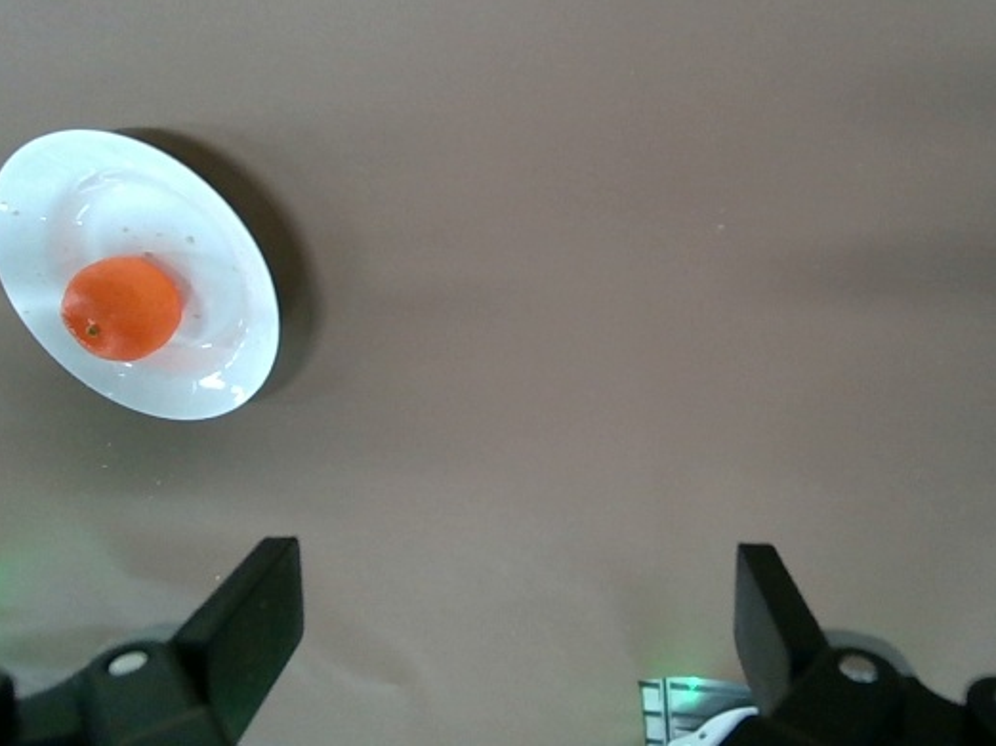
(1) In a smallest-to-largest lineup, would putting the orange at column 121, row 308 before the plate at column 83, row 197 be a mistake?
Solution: no
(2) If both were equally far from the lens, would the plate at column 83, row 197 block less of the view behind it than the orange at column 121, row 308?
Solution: no
